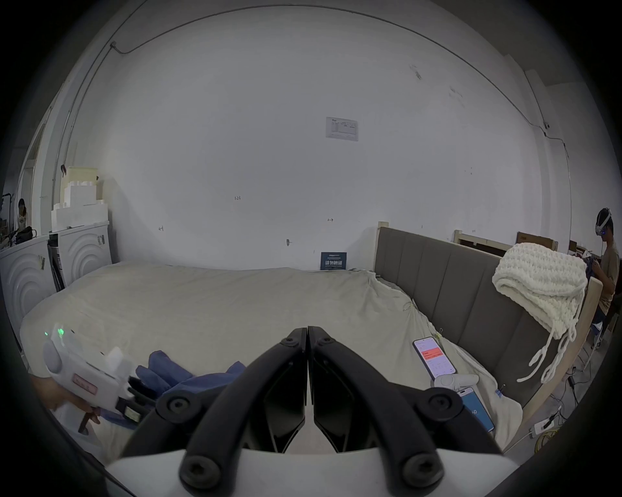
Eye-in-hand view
Query: How much distance separates the camera from pixel (257, 96)?
Result: Close to 96.4 centimeters.
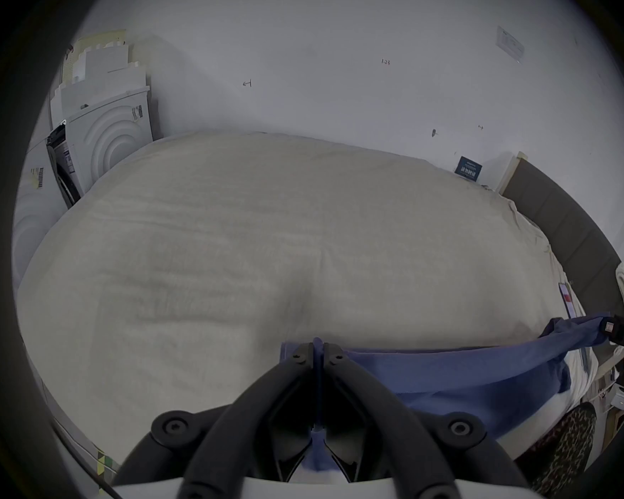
Query: How much distance separates the camera from pixel (335, 218)?
Result: Close to 40.3 centimeters.
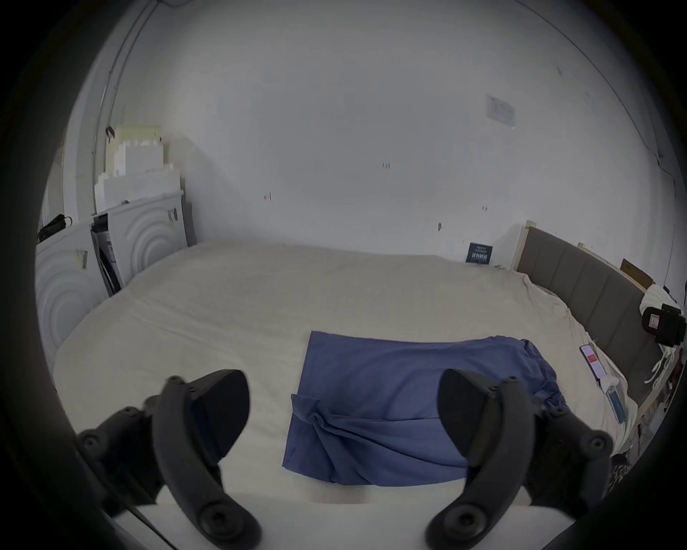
Query: How much distance separates the camera from pixel (304, 243)?
Result: Close to 116.1 centimeters.
